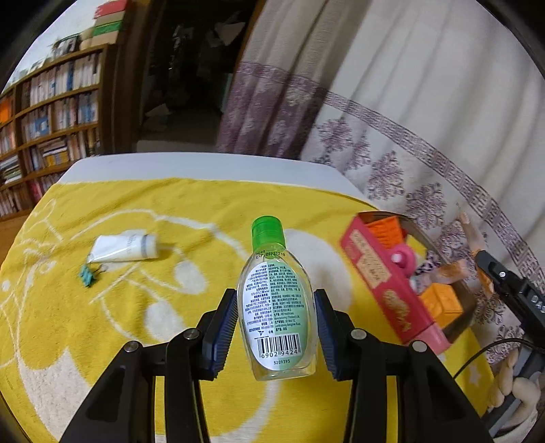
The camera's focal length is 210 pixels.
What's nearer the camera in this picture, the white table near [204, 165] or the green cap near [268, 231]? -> The green cap is nearer.
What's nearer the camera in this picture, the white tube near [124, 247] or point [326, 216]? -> The white tube near [124, 247] is nearer.
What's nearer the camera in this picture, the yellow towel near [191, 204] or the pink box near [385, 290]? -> The pink box is nearer.
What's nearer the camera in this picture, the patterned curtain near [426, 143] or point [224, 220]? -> Point [224, 220] is nearer.
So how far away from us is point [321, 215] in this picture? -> The camera is 380 millimetres from point [321, 215].
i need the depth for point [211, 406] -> Around 126 millimetres.
